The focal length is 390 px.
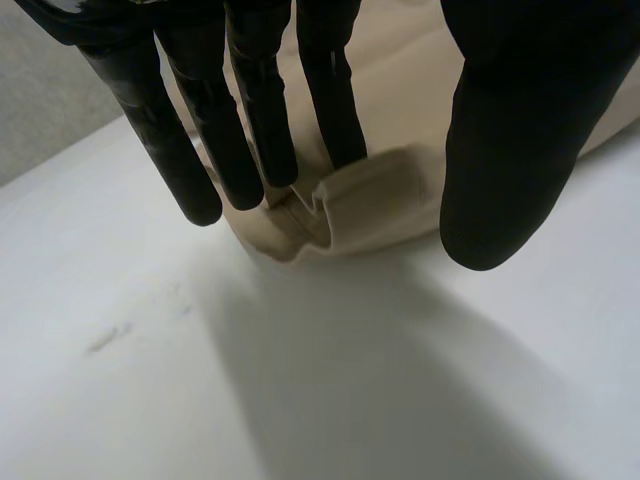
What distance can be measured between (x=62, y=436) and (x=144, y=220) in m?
0.17

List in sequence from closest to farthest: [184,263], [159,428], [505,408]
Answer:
[505,408] → [159,428] → [184,263]

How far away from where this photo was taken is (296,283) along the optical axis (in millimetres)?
190

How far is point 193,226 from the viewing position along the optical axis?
266mm

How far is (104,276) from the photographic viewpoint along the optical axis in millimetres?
260

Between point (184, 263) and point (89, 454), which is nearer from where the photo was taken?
point (89, 454)

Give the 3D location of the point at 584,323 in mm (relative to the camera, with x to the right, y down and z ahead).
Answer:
(91, 28, 135)

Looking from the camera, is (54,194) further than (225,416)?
Yes

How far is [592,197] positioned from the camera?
16.9 cm

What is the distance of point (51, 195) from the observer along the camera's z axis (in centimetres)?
45.1

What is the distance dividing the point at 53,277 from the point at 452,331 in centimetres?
28.2

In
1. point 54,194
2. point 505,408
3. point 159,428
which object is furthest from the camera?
point 54,194

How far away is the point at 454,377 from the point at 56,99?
72.9cm

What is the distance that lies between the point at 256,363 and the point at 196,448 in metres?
0.04

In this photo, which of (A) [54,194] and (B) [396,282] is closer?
(B) [396,282]

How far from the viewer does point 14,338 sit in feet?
0.79

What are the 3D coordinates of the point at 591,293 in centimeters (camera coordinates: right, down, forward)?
(9.8, 1.8, 14.1)

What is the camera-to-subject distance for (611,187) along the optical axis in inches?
6.67

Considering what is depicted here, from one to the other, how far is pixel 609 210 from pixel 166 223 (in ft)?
0.86

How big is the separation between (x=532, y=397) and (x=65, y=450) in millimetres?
186

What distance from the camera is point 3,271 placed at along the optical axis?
0.33m

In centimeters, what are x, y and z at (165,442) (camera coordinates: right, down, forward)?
(-6.1, 7.9, 15.3)

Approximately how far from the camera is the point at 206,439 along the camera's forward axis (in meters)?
0.15
